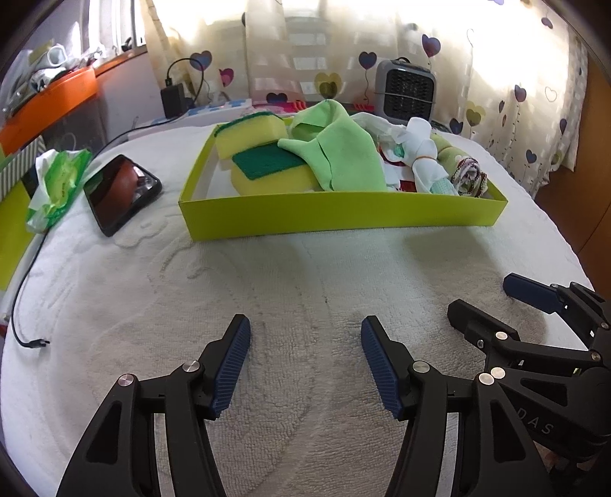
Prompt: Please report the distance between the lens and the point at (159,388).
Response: About 6.3 cm

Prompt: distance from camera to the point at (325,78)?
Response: About 40.5 cm

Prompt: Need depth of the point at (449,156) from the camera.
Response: About 18.3 cm

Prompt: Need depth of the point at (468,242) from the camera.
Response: About 16.9 cm

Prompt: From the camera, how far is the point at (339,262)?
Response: About 15.2 cm

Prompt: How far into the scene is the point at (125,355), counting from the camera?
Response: About 10.2 cm

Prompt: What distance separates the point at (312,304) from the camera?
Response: About 13.3 cm

